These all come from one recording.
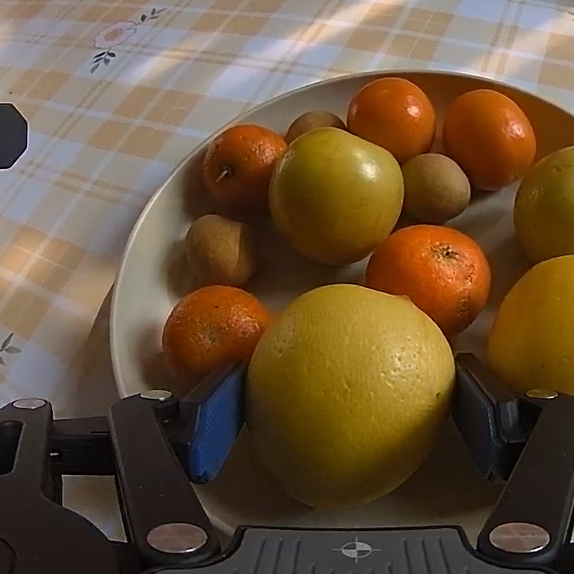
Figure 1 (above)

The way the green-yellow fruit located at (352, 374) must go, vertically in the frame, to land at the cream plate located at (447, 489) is down.
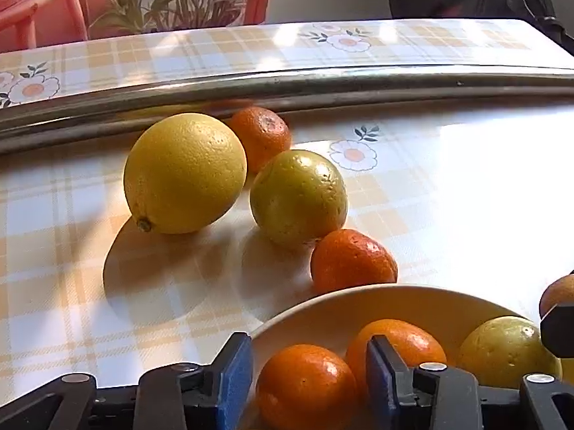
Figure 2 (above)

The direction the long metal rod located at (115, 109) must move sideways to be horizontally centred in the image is right.
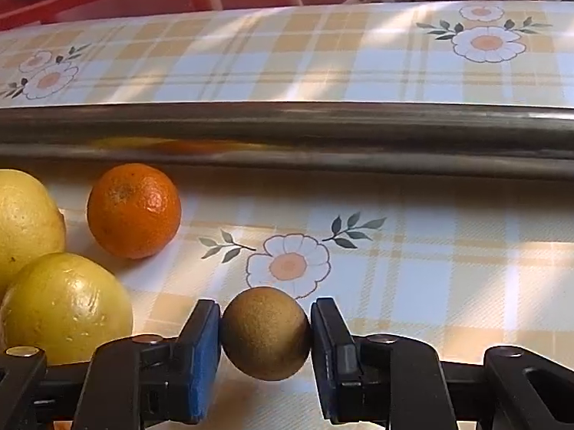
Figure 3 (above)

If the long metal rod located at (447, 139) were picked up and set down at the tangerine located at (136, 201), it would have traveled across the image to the left.
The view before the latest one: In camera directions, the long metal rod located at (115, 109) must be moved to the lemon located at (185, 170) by 5.7 cm to the right, 4.3 cm down and 5.5 cm back.
